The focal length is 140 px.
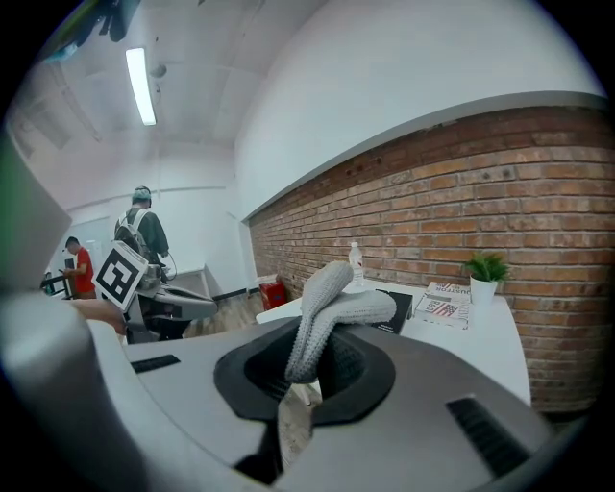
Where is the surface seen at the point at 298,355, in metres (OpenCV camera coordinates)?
(-0.007, 0.070, 0.079)

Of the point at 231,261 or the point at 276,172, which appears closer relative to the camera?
the point at 276,172

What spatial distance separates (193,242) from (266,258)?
4.733ft

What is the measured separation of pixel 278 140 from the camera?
1.097 metres

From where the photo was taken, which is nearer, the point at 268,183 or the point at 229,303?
the point at 268,183

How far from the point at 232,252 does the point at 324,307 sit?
9.408ft

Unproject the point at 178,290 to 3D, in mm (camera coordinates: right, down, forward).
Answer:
(-234, 83, 202)

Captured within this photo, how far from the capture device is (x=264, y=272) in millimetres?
2275

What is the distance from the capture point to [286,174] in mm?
1058

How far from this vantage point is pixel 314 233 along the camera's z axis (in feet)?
3.692

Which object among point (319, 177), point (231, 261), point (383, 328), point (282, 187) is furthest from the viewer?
point (231, 261)

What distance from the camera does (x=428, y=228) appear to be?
512 mm

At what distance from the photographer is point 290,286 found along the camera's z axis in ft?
5.230

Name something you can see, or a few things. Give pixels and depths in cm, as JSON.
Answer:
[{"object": "grey knitted cloth", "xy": [327, 307], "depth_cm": 8.8}]

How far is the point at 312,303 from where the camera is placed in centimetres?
9.3

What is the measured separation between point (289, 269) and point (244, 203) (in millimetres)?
1392

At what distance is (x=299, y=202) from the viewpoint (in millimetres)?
1228
